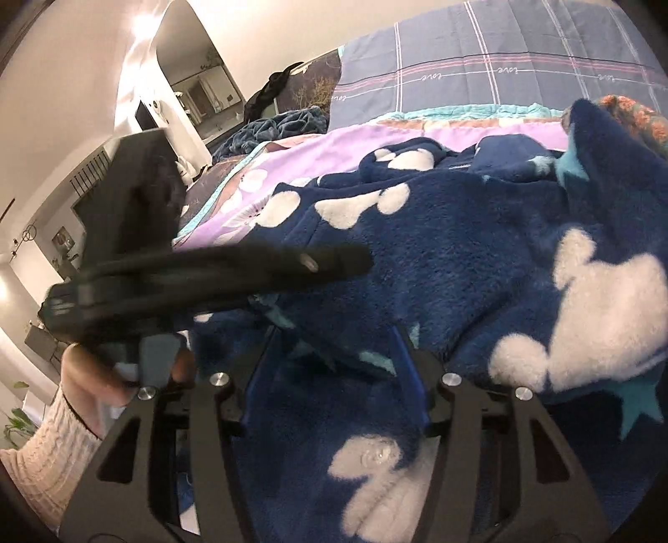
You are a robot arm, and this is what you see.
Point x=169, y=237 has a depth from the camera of 11 centimeters.
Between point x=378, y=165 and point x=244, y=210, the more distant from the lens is point x=244, y=210.
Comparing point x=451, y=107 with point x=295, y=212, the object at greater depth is point x=451, y=107.
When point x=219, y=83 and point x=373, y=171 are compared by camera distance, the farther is point x=219, y=83.
